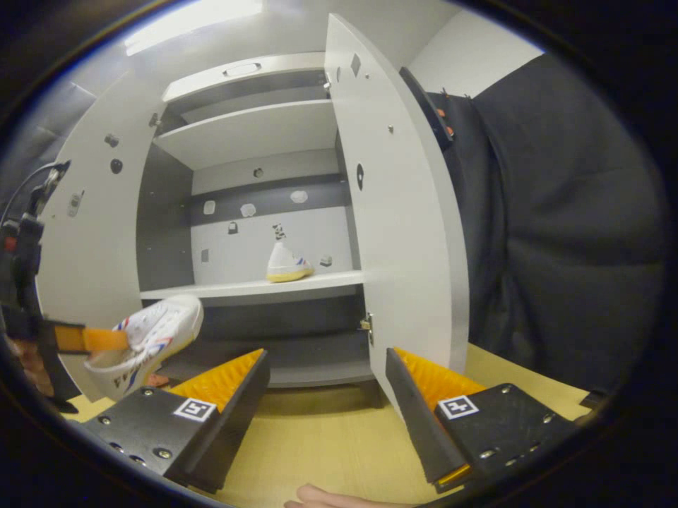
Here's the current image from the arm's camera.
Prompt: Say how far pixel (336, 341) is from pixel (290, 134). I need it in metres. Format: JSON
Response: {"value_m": 0.663}

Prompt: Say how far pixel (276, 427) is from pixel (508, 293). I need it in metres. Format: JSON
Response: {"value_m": 1.076}

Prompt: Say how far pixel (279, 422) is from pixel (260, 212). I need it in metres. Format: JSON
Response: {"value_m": 0.627}

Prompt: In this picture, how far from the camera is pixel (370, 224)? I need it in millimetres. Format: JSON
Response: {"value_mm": 278}

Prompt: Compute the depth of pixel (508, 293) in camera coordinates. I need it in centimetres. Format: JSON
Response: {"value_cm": 82.8}

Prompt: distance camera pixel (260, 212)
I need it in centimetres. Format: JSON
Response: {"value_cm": 63.8}

